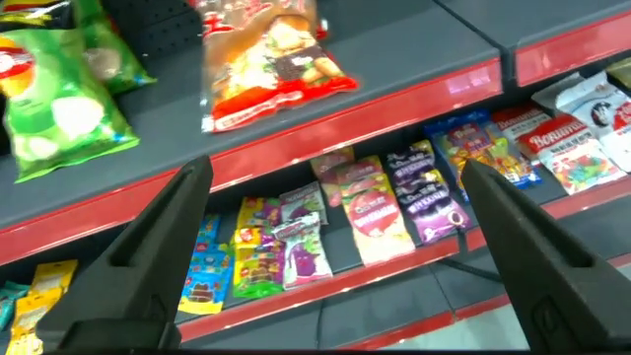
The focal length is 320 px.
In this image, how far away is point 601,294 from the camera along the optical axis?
70 millimetres

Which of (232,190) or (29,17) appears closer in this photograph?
(29,17)

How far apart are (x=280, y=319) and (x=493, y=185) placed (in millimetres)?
1030

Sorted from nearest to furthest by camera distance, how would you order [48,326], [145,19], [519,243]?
[48,326]
[519,243]
[145,19]

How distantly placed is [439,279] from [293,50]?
0.884m

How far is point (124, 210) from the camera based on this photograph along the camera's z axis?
386 millimetres

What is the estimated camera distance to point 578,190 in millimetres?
661

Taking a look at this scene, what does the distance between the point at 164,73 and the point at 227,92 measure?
0.722 feet

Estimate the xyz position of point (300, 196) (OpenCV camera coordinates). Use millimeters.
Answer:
(-35, 32, 818)

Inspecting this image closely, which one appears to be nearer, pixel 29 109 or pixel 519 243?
pixel 519 243

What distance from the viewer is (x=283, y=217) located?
2.585ft

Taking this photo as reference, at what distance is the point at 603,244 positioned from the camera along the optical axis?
0.963 m

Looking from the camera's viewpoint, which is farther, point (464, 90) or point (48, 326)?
point (464, 90)

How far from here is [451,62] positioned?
0.361 m

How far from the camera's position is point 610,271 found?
0.247 ft

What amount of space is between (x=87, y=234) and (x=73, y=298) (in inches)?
15.71

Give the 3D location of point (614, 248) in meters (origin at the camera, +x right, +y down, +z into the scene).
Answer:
(0.885, 0.187, 0.953)

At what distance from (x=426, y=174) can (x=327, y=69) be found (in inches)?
18.56

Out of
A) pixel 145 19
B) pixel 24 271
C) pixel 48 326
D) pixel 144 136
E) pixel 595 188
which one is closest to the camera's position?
pixel 48 326

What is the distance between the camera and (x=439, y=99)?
0.364m

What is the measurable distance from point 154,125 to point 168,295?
0.409 m

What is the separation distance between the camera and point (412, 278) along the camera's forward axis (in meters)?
1.020

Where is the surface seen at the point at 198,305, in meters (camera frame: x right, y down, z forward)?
(-0.249, 0.261, 0.700)
